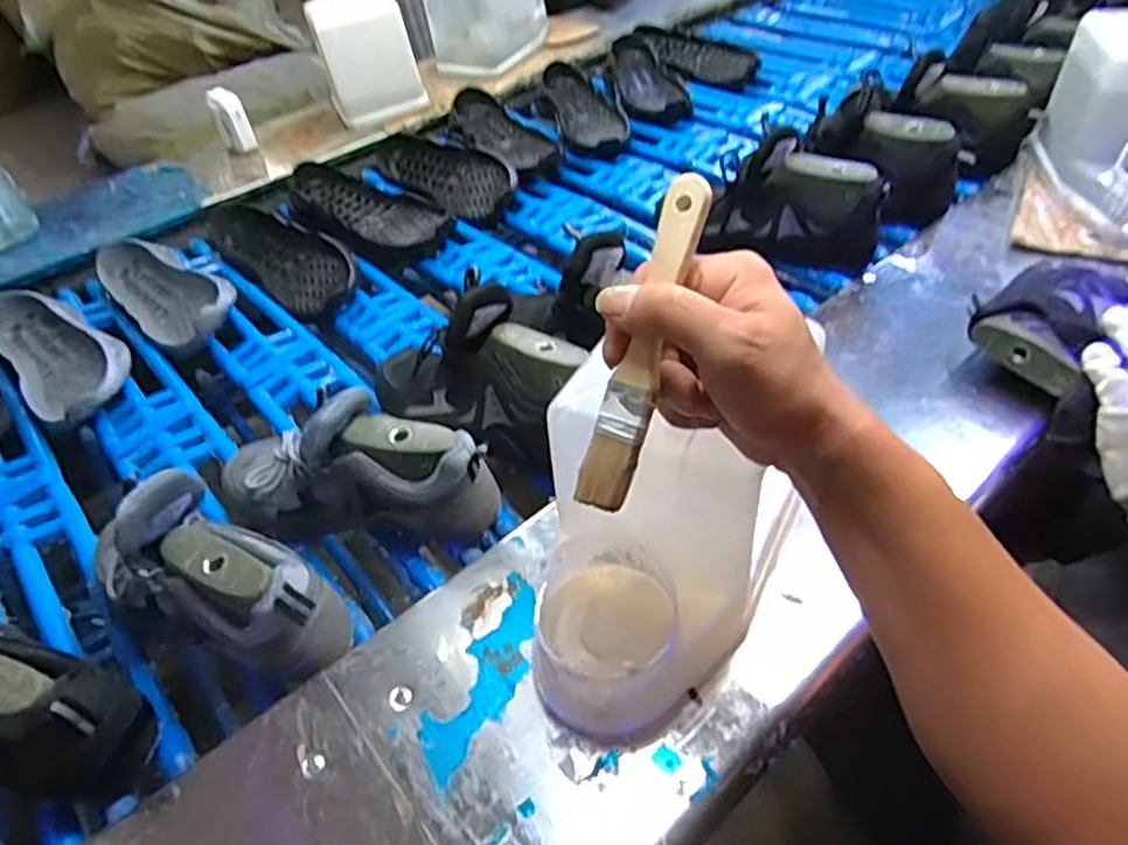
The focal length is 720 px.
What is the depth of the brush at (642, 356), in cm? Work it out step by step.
Edge pixels: (700, 174), (595, 506)
Actual size across the view ~ 16.8 cm
Size in the image = sqrt((700 - 595)**2 + (506 - 174)**2) = 348 px
Depth = focal length * actual size / size in the image = 720 * 16.8 / 348 = 34.8 cm
